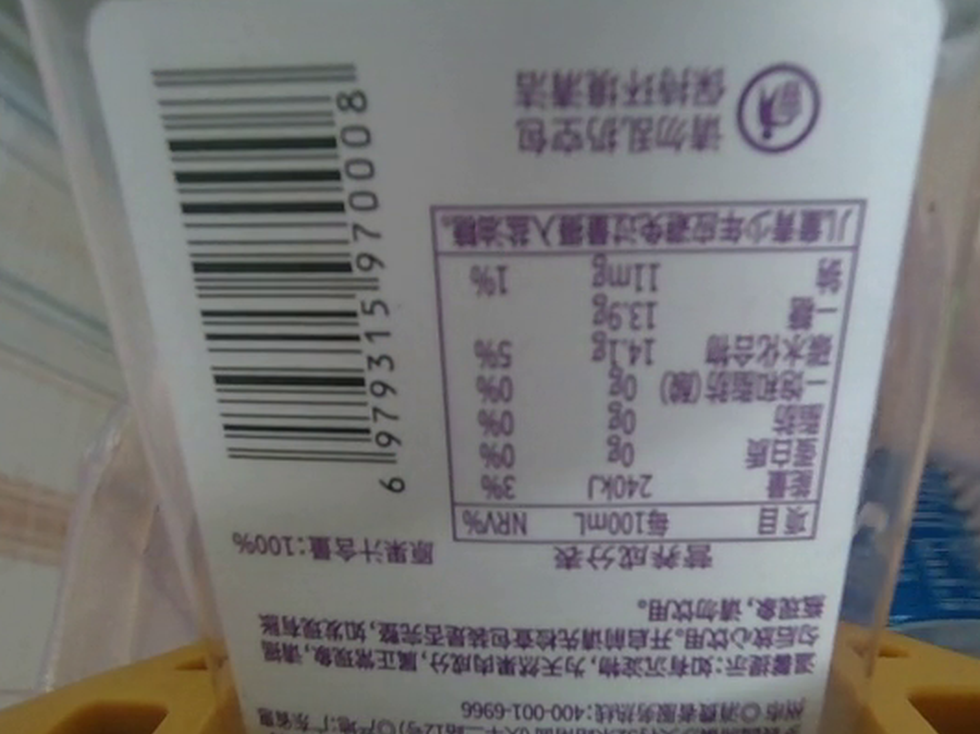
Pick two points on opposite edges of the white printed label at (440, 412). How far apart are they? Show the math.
Actual size ≈ 5.4 cm
Endpoints: (177, 417), (874, 405)
Apparent size = √((874 − 177)² + (417 − 405)²) = 697 px
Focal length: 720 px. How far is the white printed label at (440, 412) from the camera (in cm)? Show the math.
Depth = focal length × actual size / apparent size = 720 × 5.4 / 697 = 5.6 cm
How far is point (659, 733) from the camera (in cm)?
6.3
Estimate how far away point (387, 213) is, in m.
0.05
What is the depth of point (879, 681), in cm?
7.2
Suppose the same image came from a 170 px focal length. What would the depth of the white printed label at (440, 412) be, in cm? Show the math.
Depth = focal length × actual size / apparent size = 170 × 5.4 / 697 = 1.3 cm
